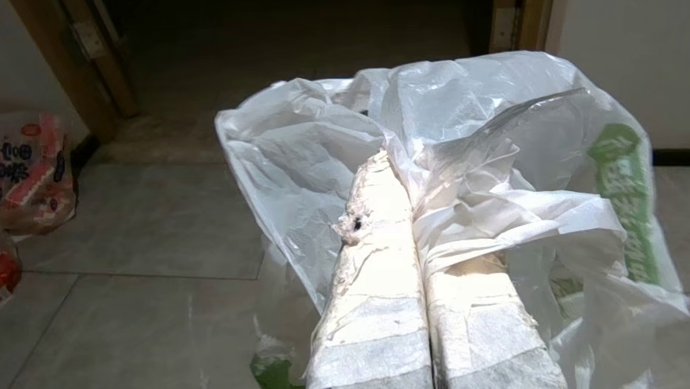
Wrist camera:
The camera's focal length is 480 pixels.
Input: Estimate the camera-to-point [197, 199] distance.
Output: 121 centimeters
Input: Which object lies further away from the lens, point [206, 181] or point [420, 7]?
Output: Point [420, 7]
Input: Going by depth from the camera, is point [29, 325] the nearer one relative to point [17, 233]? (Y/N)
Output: Y
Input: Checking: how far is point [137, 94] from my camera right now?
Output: 161 centimeters
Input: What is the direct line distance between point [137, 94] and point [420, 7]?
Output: 110 centimeters
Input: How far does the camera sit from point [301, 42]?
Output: 176 centimeters
